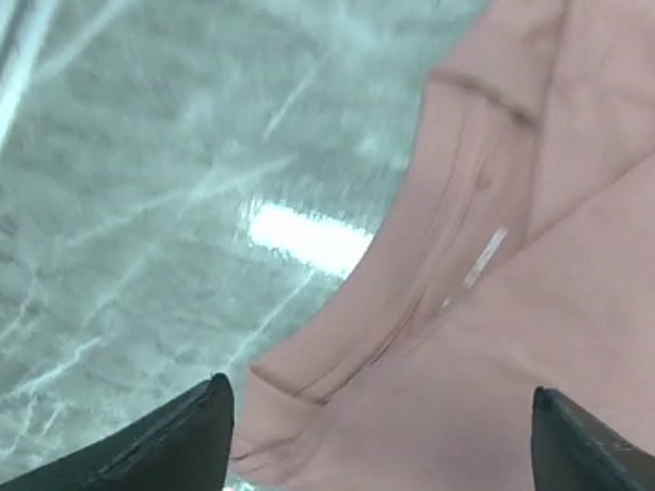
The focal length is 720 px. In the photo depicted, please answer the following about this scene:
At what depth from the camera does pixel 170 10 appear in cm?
29.6

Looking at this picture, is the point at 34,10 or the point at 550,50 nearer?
the point at 550,50

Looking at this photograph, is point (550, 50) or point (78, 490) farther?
point (550, 50)

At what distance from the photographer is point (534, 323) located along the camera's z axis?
0.269m

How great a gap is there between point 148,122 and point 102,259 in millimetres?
55

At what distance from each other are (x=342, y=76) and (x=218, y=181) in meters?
0.063

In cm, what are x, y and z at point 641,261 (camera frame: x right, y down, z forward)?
(12.1, 0.6, 26.7)

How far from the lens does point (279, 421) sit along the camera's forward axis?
0.272m

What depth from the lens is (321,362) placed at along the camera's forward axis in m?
0.274

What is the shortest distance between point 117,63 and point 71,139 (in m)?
0.034

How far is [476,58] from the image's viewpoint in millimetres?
285

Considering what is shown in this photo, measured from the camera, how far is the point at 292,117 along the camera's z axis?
0.288 metres

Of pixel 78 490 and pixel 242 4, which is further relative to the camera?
pixel 242 4

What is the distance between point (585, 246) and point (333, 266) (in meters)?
0.098

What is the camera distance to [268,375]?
27.5cm

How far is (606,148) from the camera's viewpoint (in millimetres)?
278

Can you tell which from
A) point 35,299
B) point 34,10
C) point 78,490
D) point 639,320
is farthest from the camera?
point 34,10

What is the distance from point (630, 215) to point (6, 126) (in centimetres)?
24.2

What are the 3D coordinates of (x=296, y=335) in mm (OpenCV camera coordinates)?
(-12, 34, 276)

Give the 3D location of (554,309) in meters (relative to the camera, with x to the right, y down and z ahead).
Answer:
(0.087, 0.024, 0.269)

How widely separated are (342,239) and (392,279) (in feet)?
0.081

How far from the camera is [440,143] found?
28.3 centimetres

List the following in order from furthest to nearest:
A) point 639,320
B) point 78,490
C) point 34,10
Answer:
point 34,10
point 639,320
point 78,490
